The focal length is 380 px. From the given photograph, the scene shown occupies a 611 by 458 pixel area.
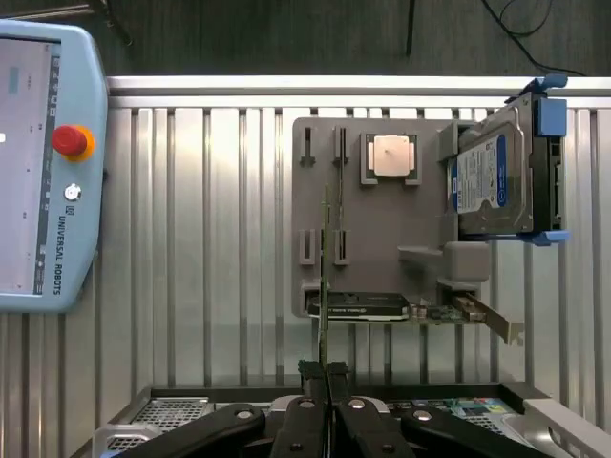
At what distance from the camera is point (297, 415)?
0.100 metres

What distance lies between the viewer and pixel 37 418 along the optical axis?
0.403 meters

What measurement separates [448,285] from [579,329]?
0.578ft

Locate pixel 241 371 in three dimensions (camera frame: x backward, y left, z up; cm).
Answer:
(-40.9, 6.9, -15.1)

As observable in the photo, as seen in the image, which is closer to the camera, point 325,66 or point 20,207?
point 20,207

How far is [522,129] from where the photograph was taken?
0.900 ft

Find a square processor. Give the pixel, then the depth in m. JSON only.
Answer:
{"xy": [391, 155], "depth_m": 0.399}

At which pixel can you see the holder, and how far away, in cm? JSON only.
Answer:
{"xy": [382, 239], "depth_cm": 41.0}

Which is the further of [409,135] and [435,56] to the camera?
[435,56]

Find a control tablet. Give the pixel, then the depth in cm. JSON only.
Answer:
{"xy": [38, 162], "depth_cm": 38.0}

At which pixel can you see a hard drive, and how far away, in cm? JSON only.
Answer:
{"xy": [492, 182], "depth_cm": 31.5}

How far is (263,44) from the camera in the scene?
1268 mm

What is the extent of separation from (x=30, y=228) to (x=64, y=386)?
0.175 metres

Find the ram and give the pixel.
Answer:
[326,247]

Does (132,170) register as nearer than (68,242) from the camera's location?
No

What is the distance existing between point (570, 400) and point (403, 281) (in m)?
0.231

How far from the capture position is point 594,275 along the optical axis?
422 mm

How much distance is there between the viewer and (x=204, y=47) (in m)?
1.261

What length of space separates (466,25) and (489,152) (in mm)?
1252

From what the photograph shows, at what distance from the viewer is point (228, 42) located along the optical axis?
4.146 feet

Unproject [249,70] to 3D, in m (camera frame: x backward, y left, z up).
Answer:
(-1.262, 0.186, 0.551)

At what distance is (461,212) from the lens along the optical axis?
1.222 feet

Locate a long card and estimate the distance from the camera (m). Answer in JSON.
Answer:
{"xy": [382, 307], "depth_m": 0.336}
